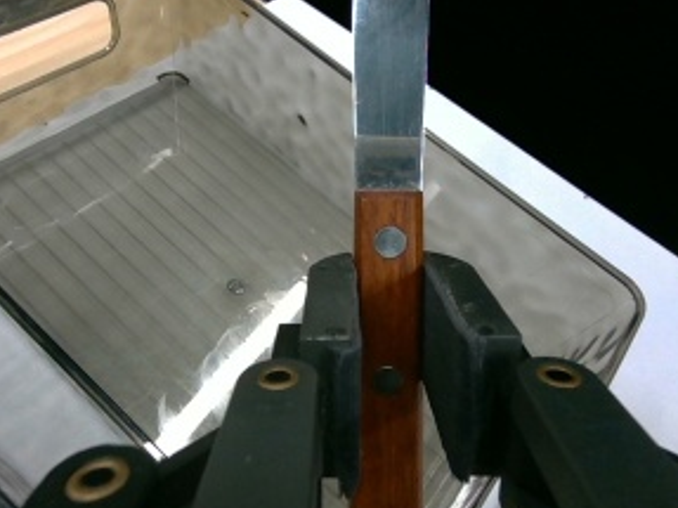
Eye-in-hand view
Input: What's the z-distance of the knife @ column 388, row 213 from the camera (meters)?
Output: 0.09 meters
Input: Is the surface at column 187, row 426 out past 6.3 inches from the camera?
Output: yes
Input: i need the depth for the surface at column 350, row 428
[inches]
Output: 3 inches
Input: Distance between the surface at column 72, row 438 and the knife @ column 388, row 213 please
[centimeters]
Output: 17 centimeters
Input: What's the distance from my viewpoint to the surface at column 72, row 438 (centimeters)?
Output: 19 centimeters
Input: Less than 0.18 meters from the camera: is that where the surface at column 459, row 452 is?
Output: yes
